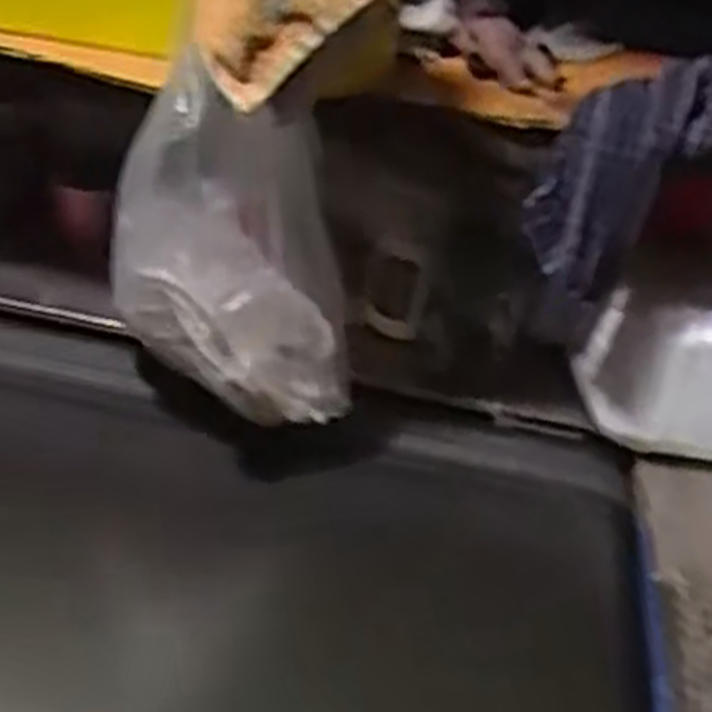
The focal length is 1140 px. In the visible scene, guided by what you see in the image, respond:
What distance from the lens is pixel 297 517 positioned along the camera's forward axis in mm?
862

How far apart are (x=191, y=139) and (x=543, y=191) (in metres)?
0.254

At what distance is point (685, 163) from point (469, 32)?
20.4 cm

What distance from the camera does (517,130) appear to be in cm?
85.8

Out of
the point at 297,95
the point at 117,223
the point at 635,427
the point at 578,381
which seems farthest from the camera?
the point at 578,381

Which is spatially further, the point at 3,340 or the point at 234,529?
the point at 3,340

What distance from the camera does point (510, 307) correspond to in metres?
1.012

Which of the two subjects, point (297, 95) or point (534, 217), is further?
point (534, 217)

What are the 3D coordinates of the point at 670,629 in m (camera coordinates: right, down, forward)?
(0.211, 0.184, 0.790)

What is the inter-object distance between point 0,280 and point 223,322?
0.275 metres

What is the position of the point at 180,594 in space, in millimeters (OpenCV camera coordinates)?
(-126, 171, 818)

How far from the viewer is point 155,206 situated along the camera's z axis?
0.807 meters

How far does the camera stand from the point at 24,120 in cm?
102.8

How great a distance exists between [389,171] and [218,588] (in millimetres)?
444

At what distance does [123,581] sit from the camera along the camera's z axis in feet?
2.662

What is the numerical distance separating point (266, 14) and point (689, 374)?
0.432 meters

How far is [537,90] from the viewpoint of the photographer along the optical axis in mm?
871

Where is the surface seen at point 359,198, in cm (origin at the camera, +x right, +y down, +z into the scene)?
(0.3, -15.2, 109.6)

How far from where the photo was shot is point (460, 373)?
1.029 m

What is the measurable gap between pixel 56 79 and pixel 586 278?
1.451ft

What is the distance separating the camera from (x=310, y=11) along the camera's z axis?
0.697 meters

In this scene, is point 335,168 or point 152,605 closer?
point 152,605

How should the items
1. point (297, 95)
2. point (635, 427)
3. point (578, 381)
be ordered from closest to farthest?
1. point (297, 95)
2. point (635, 427)
3. point (578, 381)
